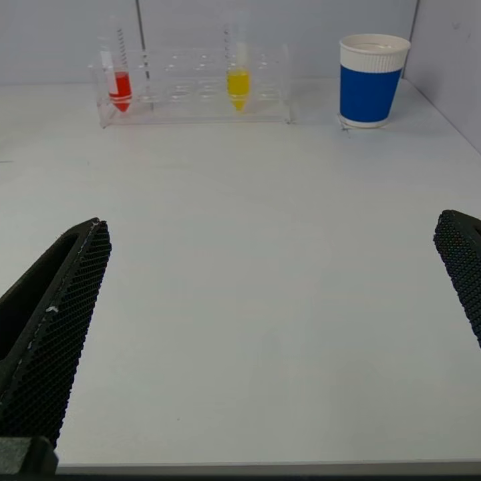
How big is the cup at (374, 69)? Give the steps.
Actual span ≈ 10.9 cm
Edge pixels: (374, 127), (375, 34)
Span in pixels = √((375 − 374)² + (127 − 34)²) = 93 px
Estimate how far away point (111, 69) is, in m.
0.506
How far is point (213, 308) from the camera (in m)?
0.297
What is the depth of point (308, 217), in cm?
38.0
